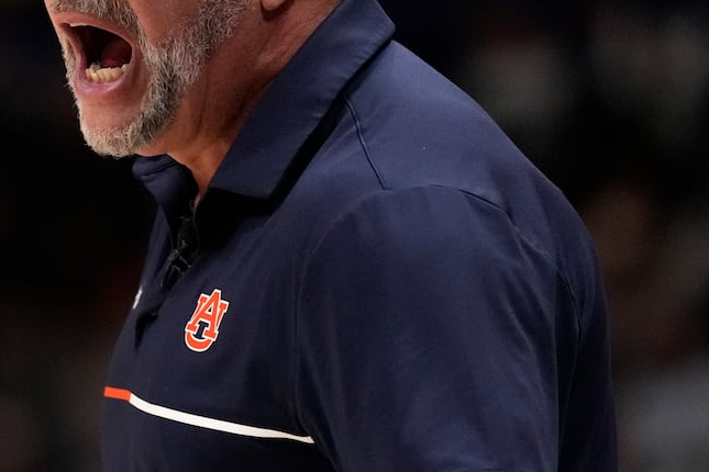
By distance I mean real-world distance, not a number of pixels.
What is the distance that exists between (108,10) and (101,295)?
47.1 feet

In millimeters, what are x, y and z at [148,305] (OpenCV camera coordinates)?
(-236, 80, 5260)

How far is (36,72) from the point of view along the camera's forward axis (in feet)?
67.2

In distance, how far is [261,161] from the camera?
4911 millimetres

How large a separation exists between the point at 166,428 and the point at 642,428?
1223cm

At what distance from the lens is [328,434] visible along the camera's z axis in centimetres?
450

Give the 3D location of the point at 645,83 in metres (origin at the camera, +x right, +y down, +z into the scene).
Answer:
(1.21, -0.63, 19.19)

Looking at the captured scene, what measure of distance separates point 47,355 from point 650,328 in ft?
9.46

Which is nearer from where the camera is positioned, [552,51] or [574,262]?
[574,262]

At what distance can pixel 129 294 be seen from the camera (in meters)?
19.2

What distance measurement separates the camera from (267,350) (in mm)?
4631

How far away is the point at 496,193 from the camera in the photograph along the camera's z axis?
454 cm

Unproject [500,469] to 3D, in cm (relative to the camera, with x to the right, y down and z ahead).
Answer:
(13, 21, 419)

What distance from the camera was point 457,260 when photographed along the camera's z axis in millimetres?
4353

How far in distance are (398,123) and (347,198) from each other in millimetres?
231

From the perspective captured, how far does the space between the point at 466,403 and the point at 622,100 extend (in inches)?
583

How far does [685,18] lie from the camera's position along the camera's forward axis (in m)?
19.3

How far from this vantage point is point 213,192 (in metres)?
4.99

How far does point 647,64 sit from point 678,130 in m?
0.37
